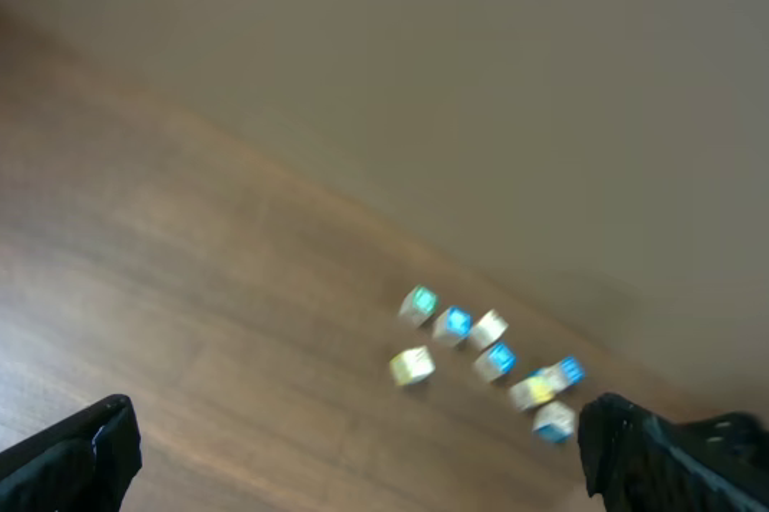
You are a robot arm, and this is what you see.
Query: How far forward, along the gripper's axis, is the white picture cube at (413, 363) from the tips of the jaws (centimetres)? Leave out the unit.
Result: 32.3
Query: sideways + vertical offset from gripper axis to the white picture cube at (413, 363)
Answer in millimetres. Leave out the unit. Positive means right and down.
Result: 46, 249
